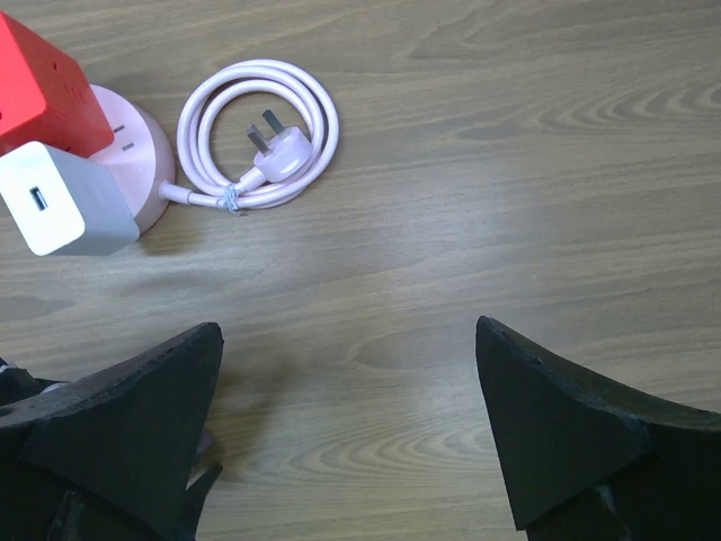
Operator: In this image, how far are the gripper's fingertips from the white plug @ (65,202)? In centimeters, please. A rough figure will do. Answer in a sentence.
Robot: The white plug @ (65,202) is located 17cm from the end effector's fingertips.
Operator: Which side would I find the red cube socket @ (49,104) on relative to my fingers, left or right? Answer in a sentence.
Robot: To reach the red cube socket @ (49,104), the hand has to go left.
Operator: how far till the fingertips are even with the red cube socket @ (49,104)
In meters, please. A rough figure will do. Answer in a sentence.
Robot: The approach depth from the fingertips to the red cube socket @ (49,104) is about 0.13m.
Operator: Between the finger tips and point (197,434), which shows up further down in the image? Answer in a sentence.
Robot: In the image, point (197,434) appears further down.
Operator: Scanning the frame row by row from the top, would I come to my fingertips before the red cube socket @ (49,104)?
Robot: No.
